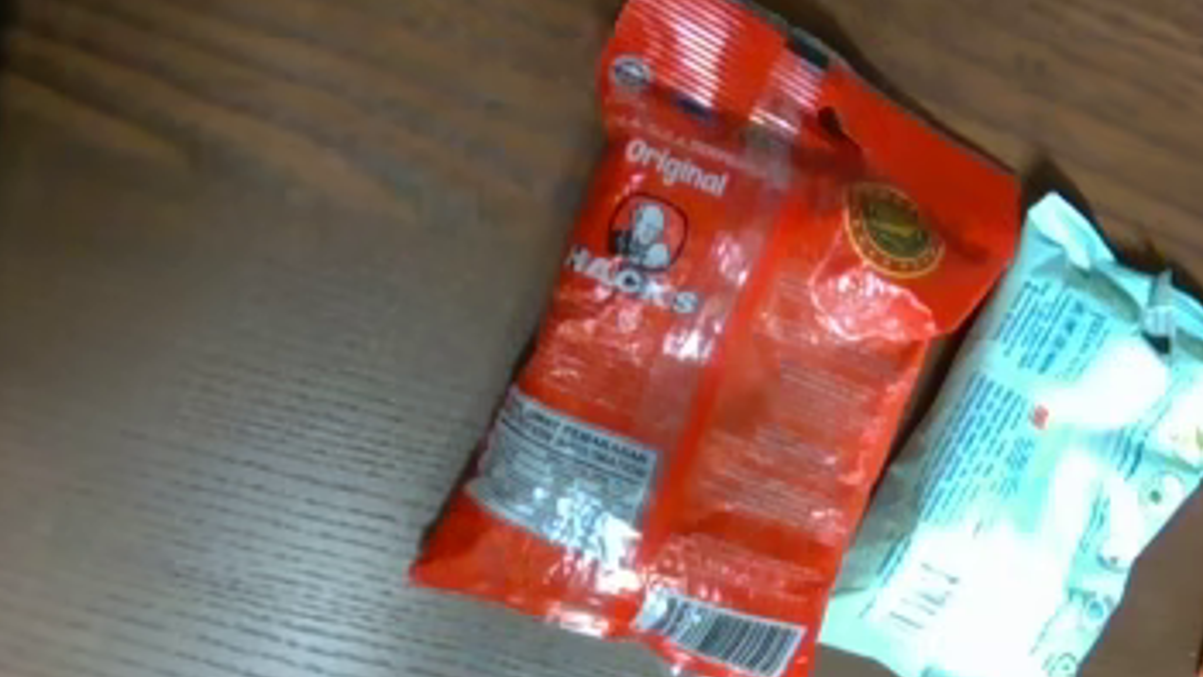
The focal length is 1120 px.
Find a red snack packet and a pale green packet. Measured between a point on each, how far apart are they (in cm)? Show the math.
Red snack packet: pixel (795, 235), depth: about 26.0 cm
Pale green packet: pixel (1101, 403), depth: about 28.4 cm
Gap across the image: about 9.0 cm
Depth gap = 28.4 - 26.0 = 2.4 cm
Straight-line distance = sqrt(gap across the image^2 + depth gap^2) = sqrt(9.0^2 + 2.4^2) = 9.3 cm
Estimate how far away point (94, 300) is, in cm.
28.5
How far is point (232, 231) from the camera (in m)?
0.283
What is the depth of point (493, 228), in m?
0.288
